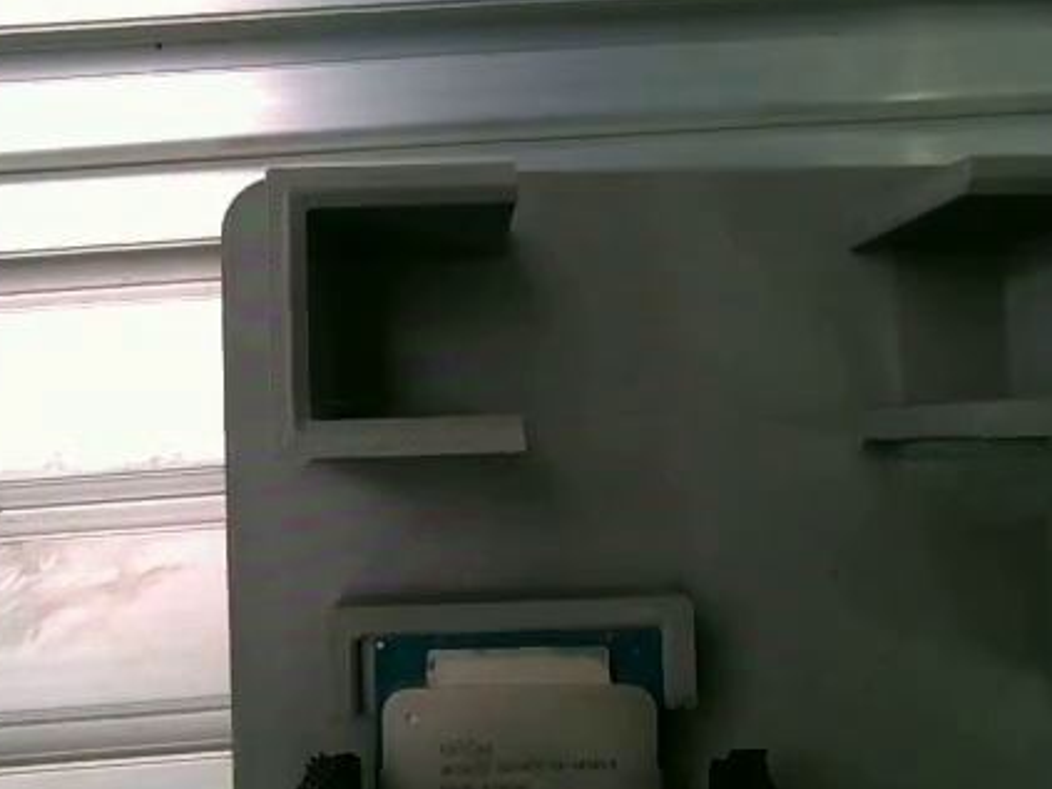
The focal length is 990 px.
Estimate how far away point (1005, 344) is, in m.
0.17
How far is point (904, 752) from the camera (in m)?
0.17
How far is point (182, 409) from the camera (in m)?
0.17
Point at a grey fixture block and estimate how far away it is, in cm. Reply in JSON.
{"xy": [1045, 277], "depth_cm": 15.8}
